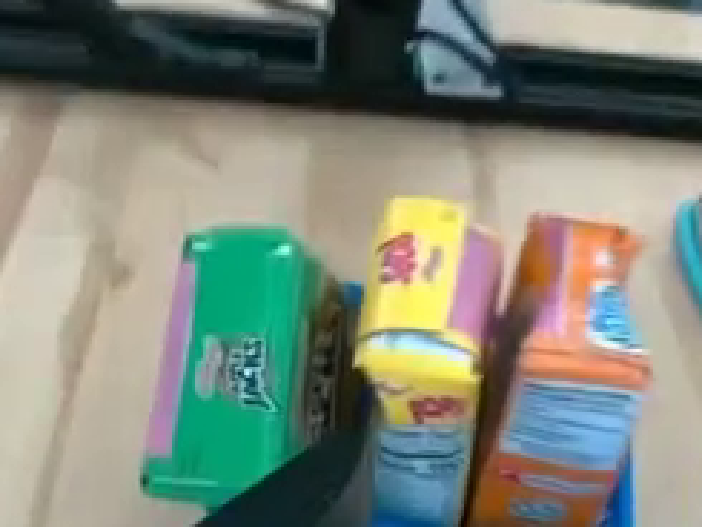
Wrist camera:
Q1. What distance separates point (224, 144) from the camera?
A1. Maybe 53.7 cm.

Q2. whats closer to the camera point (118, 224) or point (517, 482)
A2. Point (517, 482) is nearer the lens.

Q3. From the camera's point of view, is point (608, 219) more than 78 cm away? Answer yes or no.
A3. no

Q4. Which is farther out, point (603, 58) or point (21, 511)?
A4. I'd go with point (603, 58).

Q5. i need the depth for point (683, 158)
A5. Looks like 57.2 cm.

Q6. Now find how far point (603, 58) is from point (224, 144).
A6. My estimate is 26.8 cm.

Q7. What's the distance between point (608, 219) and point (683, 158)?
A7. Approximately 9.1 cm.

